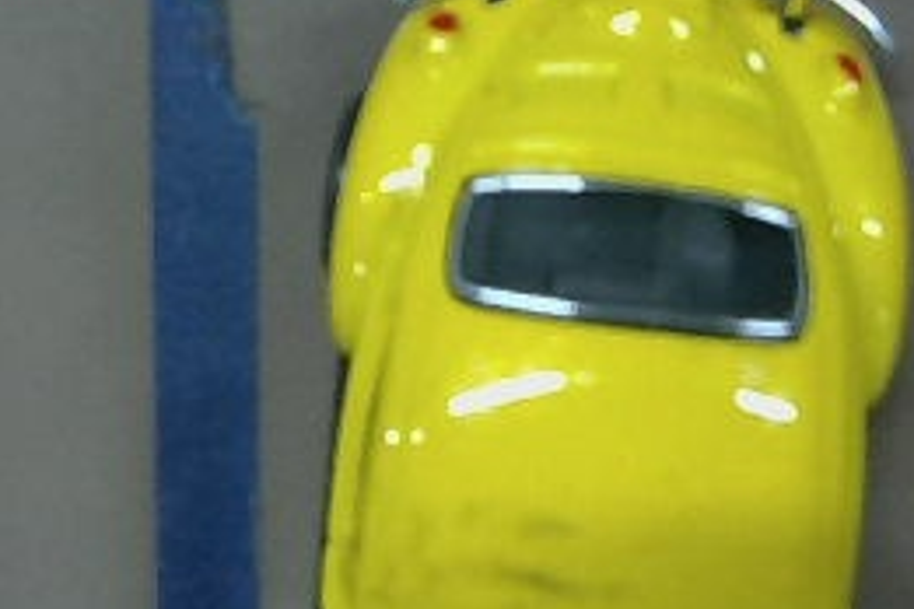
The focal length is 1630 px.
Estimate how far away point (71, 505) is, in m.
0.160
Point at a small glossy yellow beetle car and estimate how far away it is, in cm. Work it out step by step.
Pixel: (621, 232)
Endpoints: (339, 433), (859, 483)
Size in the image = sqrt((859 - 339)**2 + (483 - 433)**2) = 522 px
True size ~ 4.0 cm
Depth = focal length * true size / size in the image = 1630 * 4.0 / 522 = 12.5 cm
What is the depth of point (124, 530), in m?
0.160
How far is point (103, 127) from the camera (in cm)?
15.5
